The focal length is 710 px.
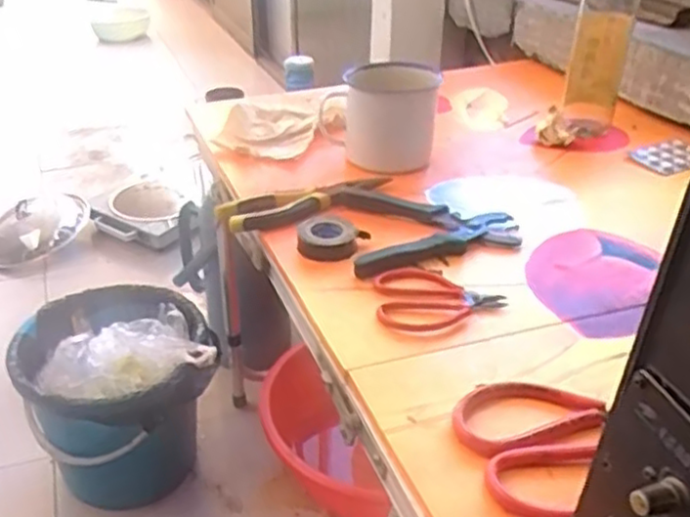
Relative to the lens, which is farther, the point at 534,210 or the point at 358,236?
the point at 534,210

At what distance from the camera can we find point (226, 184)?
79.1 centimetres

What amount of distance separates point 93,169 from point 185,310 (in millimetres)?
954

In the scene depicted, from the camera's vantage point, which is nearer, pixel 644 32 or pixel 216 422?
pixel 644 32

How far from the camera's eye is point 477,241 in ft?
2.143

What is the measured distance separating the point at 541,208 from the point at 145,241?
1079 mm

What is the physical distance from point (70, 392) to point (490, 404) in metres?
0.641

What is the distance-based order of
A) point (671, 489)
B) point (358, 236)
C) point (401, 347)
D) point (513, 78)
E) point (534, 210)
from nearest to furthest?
point (671, 489) → point (401, 347) → point (358, 236) → point (534, 210) → point (513, 78)

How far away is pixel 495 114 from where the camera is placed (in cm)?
89.8

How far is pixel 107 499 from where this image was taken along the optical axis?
3.336 ft

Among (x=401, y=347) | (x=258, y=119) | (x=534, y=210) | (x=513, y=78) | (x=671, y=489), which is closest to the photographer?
(x=671, y=489)

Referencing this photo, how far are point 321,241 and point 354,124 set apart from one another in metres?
0.193

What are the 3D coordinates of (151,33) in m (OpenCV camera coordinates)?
(-0.684, -0.796, 2.452)

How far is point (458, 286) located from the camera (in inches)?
23.28

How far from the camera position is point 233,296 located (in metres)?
1.073

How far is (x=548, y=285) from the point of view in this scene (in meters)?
0.607

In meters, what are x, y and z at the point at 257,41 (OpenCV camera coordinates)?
(-0.283, -0.695, 2.259)

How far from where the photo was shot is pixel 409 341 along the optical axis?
54.2 centimetres

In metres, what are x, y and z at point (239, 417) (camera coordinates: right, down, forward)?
(-0.183, 0.277, 1.214)

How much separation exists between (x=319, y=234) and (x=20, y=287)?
1173mm

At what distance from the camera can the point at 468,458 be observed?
448 millimetres

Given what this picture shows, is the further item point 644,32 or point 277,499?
point 277,499

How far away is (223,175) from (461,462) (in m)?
0.465
